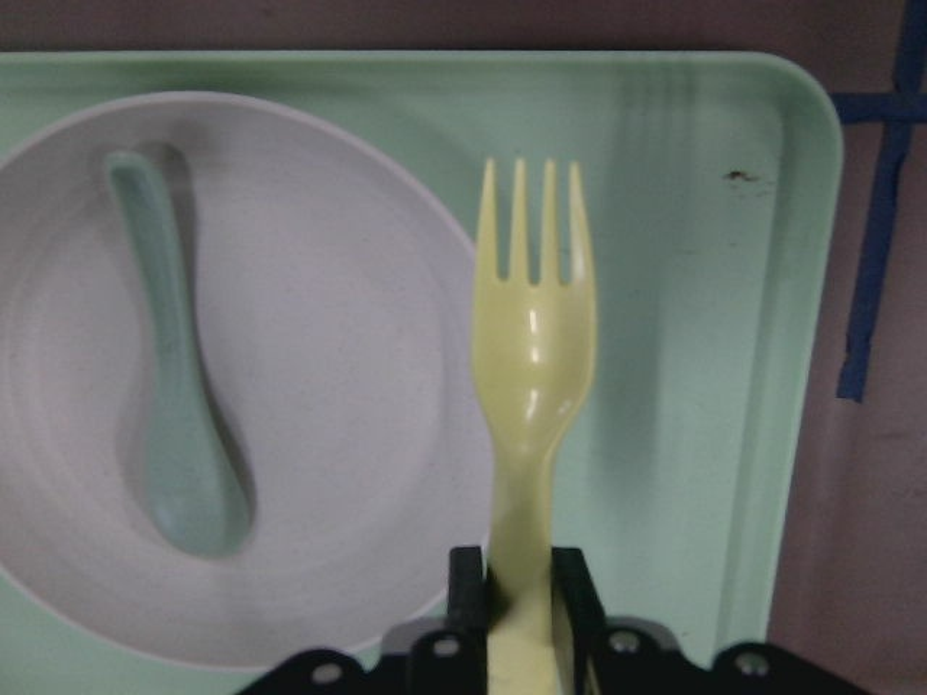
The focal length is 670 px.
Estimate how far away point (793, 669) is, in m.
0.103
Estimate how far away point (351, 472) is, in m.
0.243
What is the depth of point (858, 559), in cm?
26.7
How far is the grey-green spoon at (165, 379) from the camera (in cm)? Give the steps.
True size: about 14.4 cm
Opposite edges: (109, 156), (210, 554)
Size in pixels = sqrt((210 - 109)^2 + (554 - 156)^2) = 411 px
Distance = focal length * true size / size in pixels = 670 * 14.4 / 411 = 23.5 cm
